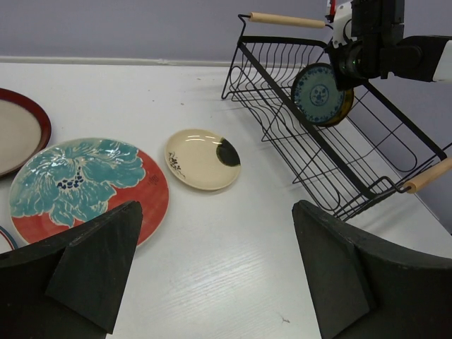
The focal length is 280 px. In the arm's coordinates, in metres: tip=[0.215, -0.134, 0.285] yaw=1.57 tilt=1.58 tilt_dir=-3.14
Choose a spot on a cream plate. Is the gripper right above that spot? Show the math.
Cream plate: pixel (201, 158)
Spot straight below the gripper: (155, 318)
Error right in the picture ≈ 0.043 m
Error up in the picture ≈ 0.289 m
Picture right, in the arm's axes = (cos(yaw), sin(yaw)) = (cos(1.57), sin(1.57)) = (0.001, 1.000)
Picture up, in the arm's axes = (-sin(yaw), cos(yaw)) = (-1.000, 0.001)
Move = error right · picture right + error up · picture up = 0.043 · (0.001, 1.000) + 0.289 · (-1.000, 0.001) = (-0.289, 0.043) m
Target = tip + move = (0.215, -0.134) + (-0.289, 0.043) = (-0.074, -0.091) m
Length of the move = √((-0.289)² + 0.043²) = 0.292 m
Lined up (within 0.02 m)? 0.292 ≥ 0.02, so no
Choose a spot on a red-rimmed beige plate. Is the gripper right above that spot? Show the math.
Red-rimmed beige plate: pixel (18, 131)
Spot straight below the gripper: (155, 318)
Error right in the picture ≈ -0.262 m
Error up in the picture ≈ 0.251 m
Picture right, in the arm's axes = (cos(yaw), sin(yaw)) = (cos(1.57), sin(1.57)) = (0.001, 1.000)
Picture up, in the arm's axes = (-sin(yaw), cos(yaw)) = (-1.000, 0.001)
Move = error right · picture right + error up · picture up = -0.262 · (0.001, 1.000) + 0.251 · (-1.000, 0.001) = (-0.251, -0.262) m
Target = tip + move = (0.215, -0.134) + (-0.251, -0.262) = (-0.036, -0.396) m
Length of the move = √((-0.251)² + (-0.262)²) = 0.363 m
Lined up (within 0.02 m)? 0.363 ≥ 0.02, so no
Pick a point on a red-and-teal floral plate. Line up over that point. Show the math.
Red-and-teal floral plate: pixel (78, 179)
Spot straight below the gripper: (155, 318)
Error right in the picture ≈ -0.149 m
Error up in the picture ≈ 0.181 m
Picture right, in the arm's axes = (cos(yaw), sin(yaw)) = (cos(1.57), sin(1.57)) = (0.001, 1.000)
Picture up, in the arm's axes = (-sin(yaw), cos(yaw)) = (-1.000, 0.001)
Move = error right · picture right + error up · picture up = -0.149 · (0.001, 1.000) + 0.181 · (-1.000, 0.001) = (-0.181, -0.149) m
Target = tip + move = (0.215, -0.134) + (-0.181, -0.149) = (0.034, -0.283) m
Length of the move = √((-0.181)² + (-0.149)²) = 0.234 m
Lined up to begin with (within 0.02 m)? 0.234 ≥ 0.02, so no
